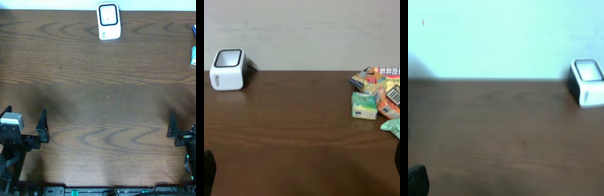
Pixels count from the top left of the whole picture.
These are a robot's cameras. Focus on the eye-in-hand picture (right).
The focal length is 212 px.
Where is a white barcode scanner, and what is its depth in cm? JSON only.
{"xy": [588, 83], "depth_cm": 55.2}
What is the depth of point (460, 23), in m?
0.566
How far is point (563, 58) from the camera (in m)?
0.650
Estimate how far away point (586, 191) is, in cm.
37.5
